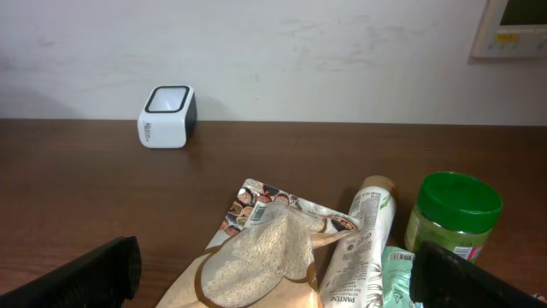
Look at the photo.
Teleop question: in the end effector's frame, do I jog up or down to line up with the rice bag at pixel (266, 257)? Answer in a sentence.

Go down.

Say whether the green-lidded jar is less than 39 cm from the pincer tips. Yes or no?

yes

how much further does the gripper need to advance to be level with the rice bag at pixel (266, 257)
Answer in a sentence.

It's 13.0 cm.

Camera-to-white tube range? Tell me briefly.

26.2 cm, roughly.

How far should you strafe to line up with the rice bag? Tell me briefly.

Approximately 0.6 cm left.

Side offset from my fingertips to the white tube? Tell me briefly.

Probably 8.7 cm right.

